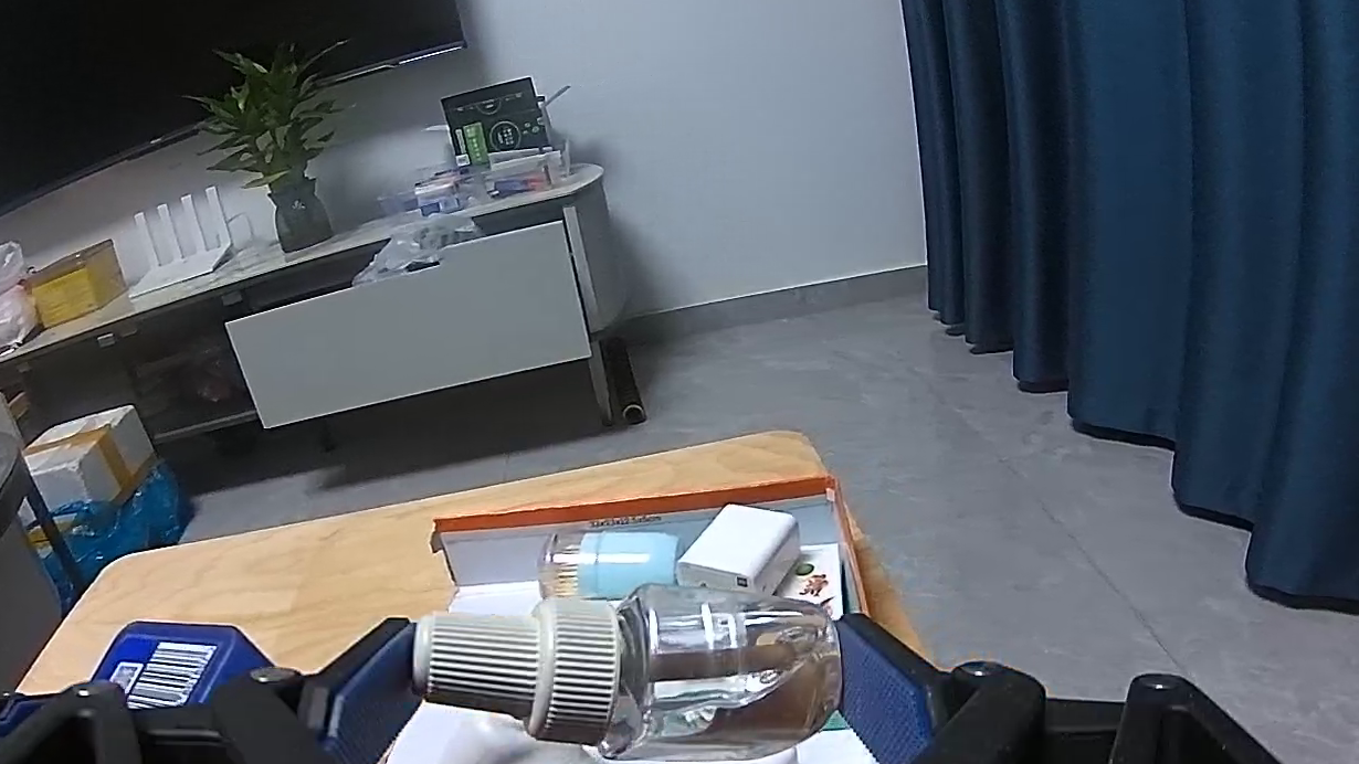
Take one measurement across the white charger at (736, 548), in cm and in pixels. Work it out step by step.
Actual size: about 4.9 cm
Endpoints: (694, 542), (798, 557)
Apparent size = sqrt((798 - 694)^2 + (557 - 542)^2) = 105 px
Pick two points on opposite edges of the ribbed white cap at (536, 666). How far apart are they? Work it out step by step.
Actual size: about 3.1 cm
Endpoints: (415, 652), (618, 676)
Apparent size = sqrt((618 - 415)^2 + (676 - 652)^2) = 204 px
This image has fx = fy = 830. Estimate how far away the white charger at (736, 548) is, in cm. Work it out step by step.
Depth = focal length * actual size / apparent size = 830 * 4.9 / 105 = 38.7 cm
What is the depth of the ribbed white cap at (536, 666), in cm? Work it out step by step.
Depth = focal length * actual size / apparent size = 830 * 3.1 / 204 = 12.6 cm
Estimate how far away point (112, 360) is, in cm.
138.8
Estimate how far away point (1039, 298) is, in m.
1.23
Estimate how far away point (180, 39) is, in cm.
136.5
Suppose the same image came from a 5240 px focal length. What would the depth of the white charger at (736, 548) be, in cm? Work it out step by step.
Depth = focal length * actual size / apparent size = 5240 * 4.9 / 105 = 244.5 cm
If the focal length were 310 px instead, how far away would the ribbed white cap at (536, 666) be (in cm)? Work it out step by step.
Depth = focal length * actual size / apparent size = 310 * 3.1 / 204 = 4.7 cm
